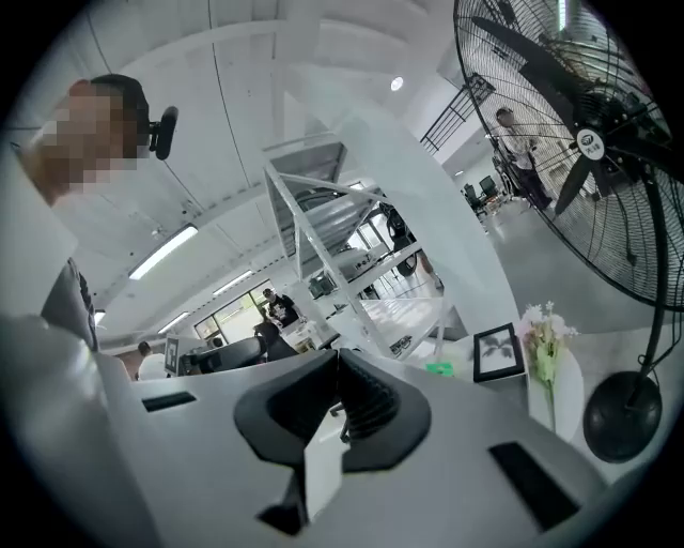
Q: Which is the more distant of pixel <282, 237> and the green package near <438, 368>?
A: pixel <282, 237>
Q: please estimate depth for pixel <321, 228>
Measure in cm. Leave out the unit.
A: 103.2
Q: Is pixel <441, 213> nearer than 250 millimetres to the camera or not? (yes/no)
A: no
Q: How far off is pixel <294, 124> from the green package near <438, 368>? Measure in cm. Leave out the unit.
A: 232.8
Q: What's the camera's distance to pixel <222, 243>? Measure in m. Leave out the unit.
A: 2.634
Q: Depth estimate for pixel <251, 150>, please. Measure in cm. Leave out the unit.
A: 147.8
